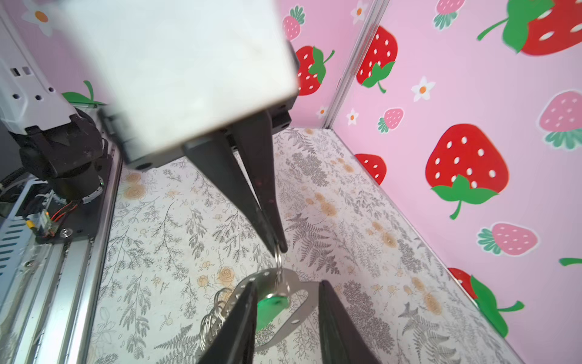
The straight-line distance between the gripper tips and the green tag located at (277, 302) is 4.5 cm.
